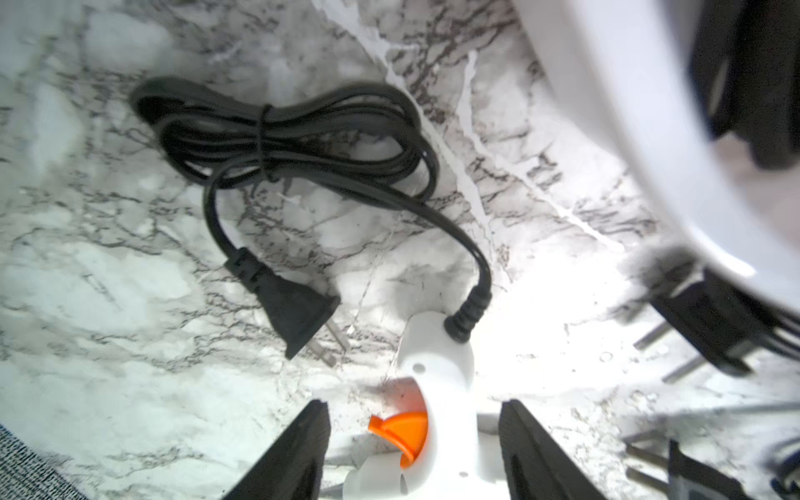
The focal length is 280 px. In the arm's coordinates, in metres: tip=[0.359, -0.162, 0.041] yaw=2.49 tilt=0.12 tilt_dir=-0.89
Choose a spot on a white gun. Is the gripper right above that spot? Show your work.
White gun: at (438, 381)
Spot straight below the gripper: (412, 384)
Error right in the picture ≈ 0.009 m
Error up in the picture ≈ 0.003 m
Picture right, in the arm's axes = (cos(yaw), sin(yaw)) = (cos(2.49), sin(2.49)) = (-0.795, 0.606)
Picture up, in the arm's axes = (-sin(yaw), cos(yaw)) = (-0.606, -0.795)
Move = error right × picture right + error up × picture up = 0.009 × (-0.795, 0.606) + 0.003 × (-0.606, -0.795) = (-0.009, 0.003) m
Goal = tip + move = (0.359, -0.162) + (-0.009, 0.003) = (0.350, -0.159) m
Distance to move = √((-0.009)² + 0.003²) = 0.009 m
Lined up (within 0.02 m)? 0.009 < 0.02, so yes
